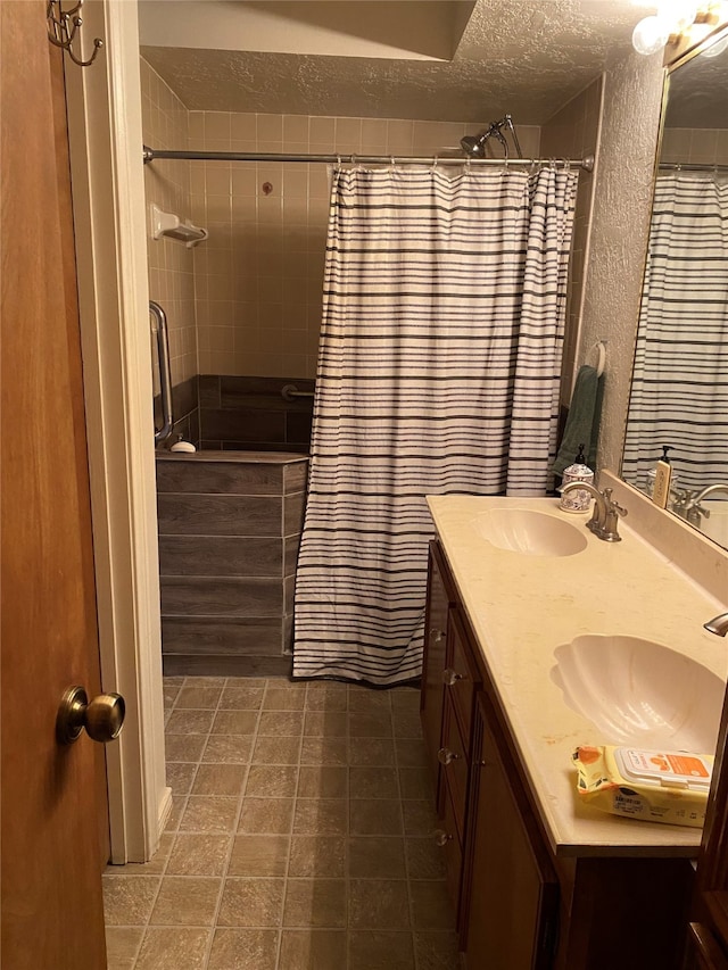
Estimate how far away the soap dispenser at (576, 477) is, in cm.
223.8
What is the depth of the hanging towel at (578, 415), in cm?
242.6
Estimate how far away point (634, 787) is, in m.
0.877
